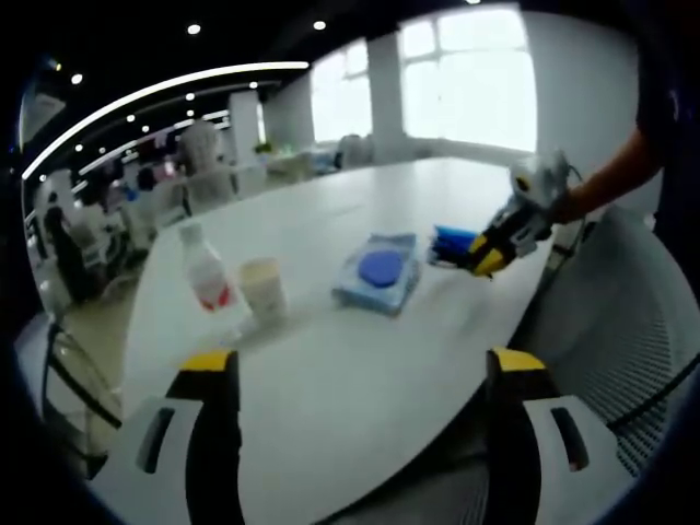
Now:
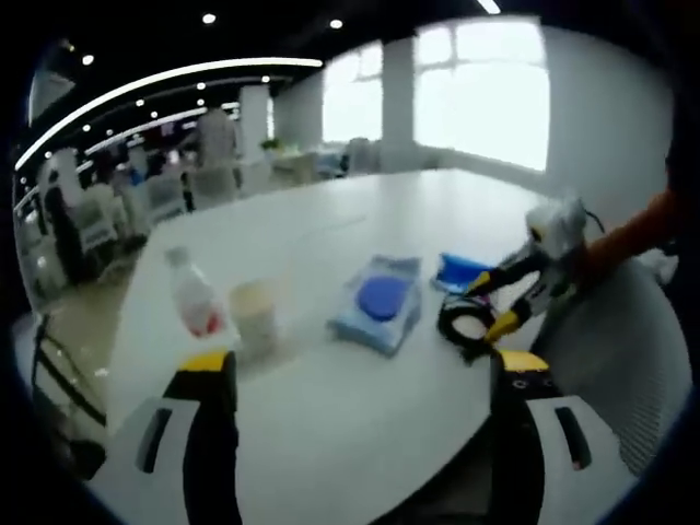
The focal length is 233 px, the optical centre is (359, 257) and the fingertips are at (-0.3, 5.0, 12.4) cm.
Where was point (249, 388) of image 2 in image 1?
[260, 357]
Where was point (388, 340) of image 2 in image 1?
[391, 301]
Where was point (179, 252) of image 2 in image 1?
[192, 229]
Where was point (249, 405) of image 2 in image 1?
[260, 371]
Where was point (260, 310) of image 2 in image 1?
[269, 279]
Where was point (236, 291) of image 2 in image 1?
[245, 267]
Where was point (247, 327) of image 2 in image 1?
[257, 298]
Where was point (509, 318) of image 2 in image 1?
[495, 258]
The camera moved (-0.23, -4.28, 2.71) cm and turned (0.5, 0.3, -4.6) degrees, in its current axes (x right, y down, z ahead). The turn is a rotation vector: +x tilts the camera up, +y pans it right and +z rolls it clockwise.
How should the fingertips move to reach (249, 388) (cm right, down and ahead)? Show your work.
Same point in image 1: (260, 357)
Lens distortion: too large to triangulate
Estimated depth ≈ 23.2 cm
Right of the camera ≈ -13.7 cm
Down from the camera ≈ 16.4 cm
Offset = (right, down, depth) − fingertips = (-13.7, 16.4, 23.2) − (-0.3, 5.0, 12.4) = (-13.4, 11.4, 10.8) cm
If I closed now, would that point be between the fingertips? no
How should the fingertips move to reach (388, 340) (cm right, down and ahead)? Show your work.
Same point in image 1: (391, 301)
Lens distortion: too large to triangulate
Estimated depth ≈ 30.5 cm
Right of the camera ≈ 4.0 cm
Down from the camera ≈ 11.5 cm
Offset = (right, down, depth) − fingertips = (4.0, 11.5, 30.5) − (-0.3, 5.0, 12.4) = (4.3, 6.5, 18.1) cm
If I closed now, would that point be between the fingertips? no
